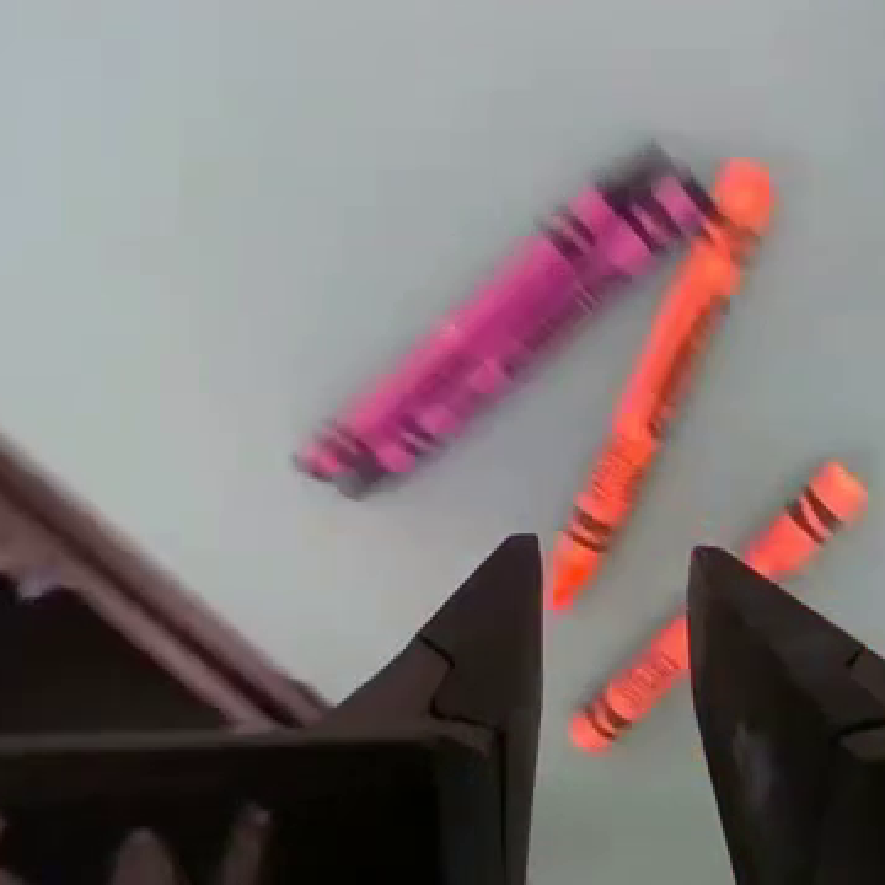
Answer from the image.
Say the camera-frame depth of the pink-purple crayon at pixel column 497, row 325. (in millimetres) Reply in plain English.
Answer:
About 149 millimeters from the camera.
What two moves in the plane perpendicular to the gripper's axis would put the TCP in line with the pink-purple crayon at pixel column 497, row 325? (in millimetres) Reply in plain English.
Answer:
The gripper should go 18 millimeters left and 24 millimeters up.
